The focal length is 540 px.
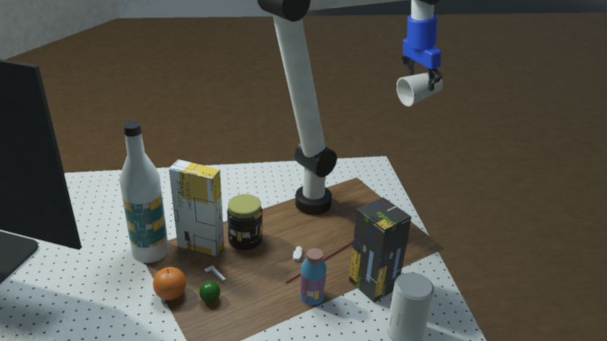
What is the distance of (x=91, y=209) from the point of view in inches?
49.57

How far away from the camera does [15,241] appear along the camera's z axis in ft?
3.747

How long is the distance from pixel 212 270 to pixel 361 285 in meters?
0.299

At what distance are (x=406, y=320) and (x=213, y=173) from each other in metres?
0.444

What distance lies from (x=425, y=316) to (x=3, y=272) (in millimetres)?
809

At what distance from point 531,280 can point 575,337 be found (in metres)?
0.316

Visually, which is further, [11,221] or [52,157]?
[11,221]

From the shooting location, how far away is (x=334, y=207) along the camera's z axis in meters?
1.298

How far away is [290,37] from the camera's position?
994 mm

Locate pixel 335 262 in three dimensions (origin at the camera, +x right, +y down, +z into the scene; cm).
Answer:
(6.6, 19.3, 113.8)

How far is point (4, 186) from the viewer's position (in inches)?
37.39

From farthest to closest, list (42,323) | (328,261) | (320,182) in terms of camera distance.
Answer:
(320,182) > (328,261) > (42,323)

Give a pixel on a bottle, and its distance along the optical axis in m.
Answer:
(313,277), 0.998 m

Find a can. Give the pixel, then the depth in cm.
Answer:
[410,309], 91.0 cm

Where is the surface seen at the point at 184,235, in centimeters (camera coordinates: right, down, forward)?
(-24.9, 13.5, 113.6)

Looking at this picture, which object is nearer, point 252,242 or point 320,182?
point 252,242

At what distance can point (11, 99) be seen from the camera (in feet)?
2.744

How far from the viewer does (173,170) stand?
1.052 m

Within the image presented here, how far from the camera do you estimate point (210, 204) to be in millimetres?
1066

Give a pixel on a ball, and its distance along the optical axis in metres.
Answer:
(209, 291), 1.009 metres
